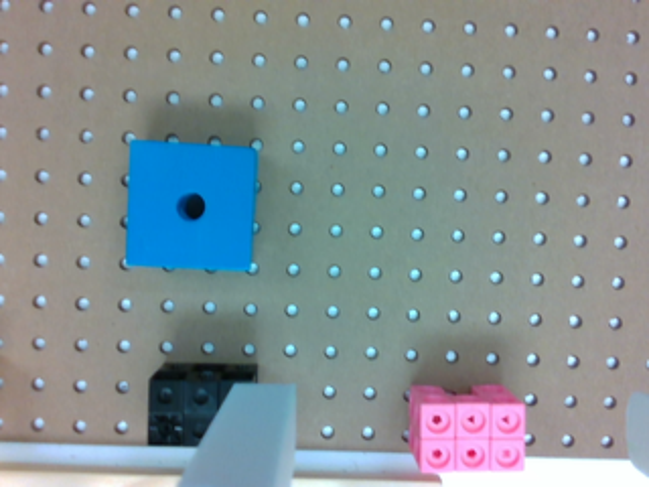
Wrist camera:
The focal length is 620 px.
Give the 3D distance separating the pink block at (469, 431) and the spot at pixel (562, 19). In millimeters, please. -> 252 mm
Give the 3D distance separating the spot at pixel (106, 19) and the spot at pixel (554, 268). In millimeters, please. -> 311 mm
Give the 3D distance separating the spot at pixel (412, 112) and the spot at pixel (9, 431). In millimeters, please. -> 314 mm
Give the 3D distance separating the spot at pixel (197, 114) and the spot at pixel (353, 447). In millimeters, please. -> 226 mm
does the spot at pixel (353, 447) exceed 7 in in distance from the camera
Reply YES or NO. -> YES
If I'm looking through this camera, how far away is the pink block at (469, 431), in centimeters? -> 35.2 cm
